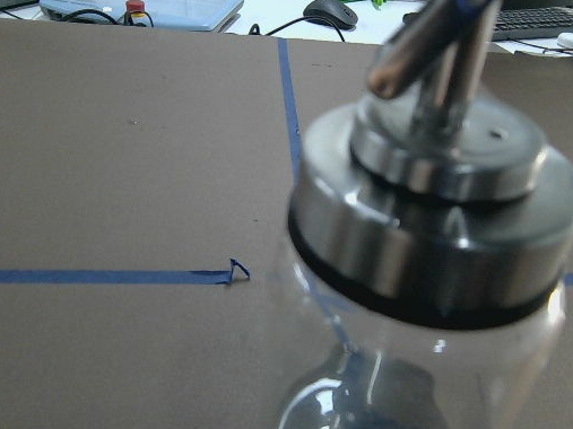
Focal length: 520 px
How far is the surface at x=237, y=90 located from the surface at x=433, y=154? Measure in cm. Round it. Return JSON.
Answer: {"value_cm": 42}
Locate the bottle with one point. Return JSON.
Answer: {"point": [427, 273]}
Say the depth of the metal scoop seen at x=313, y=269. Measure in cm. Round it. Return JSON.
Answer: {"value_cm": null}
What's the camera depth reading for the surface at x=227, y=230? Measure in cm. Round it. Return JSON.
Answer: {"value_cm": 33}
